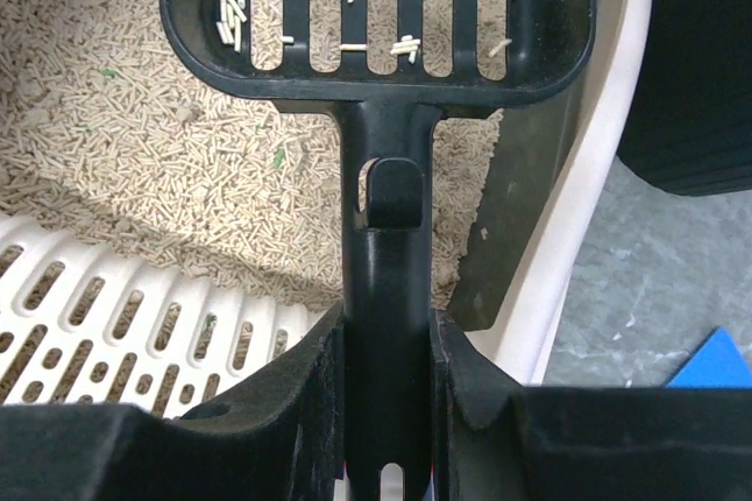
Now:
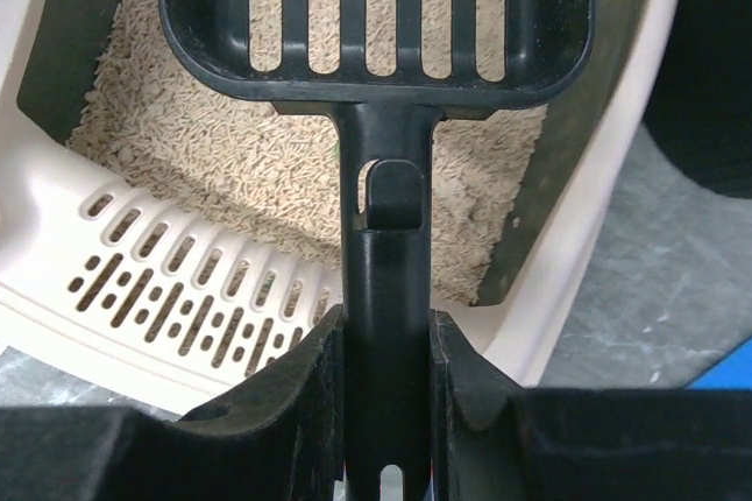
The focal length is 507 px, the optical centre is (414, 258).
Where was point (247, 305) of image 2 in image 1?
[183, 360]
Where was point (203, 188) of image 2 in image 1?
[109, 213]
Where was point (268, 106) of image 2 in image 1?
[188, 109]
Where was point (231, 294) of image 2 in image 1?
[160, 347]
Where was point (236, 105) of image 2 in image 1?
[150, 109]
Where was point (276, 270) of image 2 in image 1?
[217, 311]
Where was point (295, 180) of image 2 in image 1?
[228, 197]
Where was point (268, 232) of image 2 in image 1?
[198, 262]
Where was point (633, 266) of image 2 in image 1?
[598, 271]
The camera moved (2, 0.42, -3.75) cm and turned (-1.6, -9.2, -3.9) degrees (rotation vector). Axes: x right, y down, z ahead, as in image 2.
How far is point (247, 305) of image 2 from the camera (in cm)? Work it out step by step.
Match in image 1: (183, 360)
Lens distortion: small
Without the rotation = (183, 360) rotated by (1.6, 9.2, 3.9) degrees = (271, 328)
Shift in x = 271 - 247 = 24 px
Pixels from centre = 271 - 414 = -143 px
Depth = (focal length * move right - pixels from centre * move ahead) / shift = (507 * 2 - (-143) * (-3.75)) / 24 = (1014 - 536.25) / 24 = 477.75 / 24 = 19.9 cm
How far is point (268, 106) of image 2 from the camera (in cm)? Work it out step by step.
Match in image 1: (188, 109)
Lens distortion: small
Without the rotation = (188, 109) rotated by (1.6, 9.2, 3.9) degrees = (289, 90)
Shift in x = 289 - 268 = 21 px
Pixels from centre = 289 - 414 = -125 px
Depth = (focal length * move right - pixels from centre * move ahead) / shift = (507 * 2 - (-125) * (-3.75)) / 21 = (1014 - 468.75) / 21 = 545.25 / 21 = 26.0 cm
